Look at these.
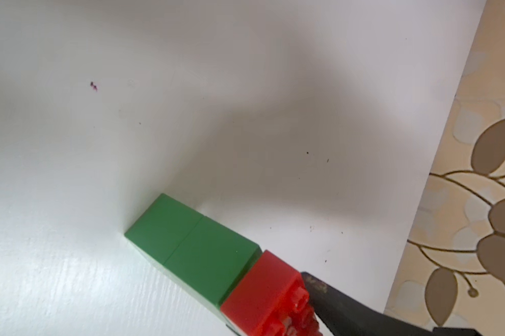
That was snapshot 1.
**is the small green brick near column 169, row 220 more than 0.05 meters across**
no

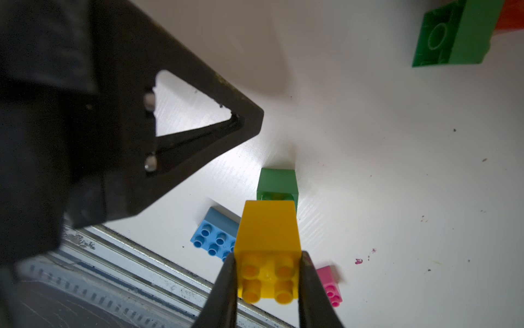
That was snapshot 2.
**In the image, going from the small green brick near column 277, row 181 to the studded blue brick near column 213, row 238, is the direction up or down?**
down

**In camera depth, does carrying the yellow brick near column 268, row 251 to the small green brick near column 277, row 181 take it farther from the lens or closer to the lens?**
farther

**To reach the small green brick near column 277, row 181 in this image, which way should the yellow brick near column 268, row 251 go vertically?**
up

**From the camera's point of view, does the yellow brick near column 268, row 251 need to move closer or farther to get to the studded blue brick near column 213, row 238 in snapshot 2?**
farther

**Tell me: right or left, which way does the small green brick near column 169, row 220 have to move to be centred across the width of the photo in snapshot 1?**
right

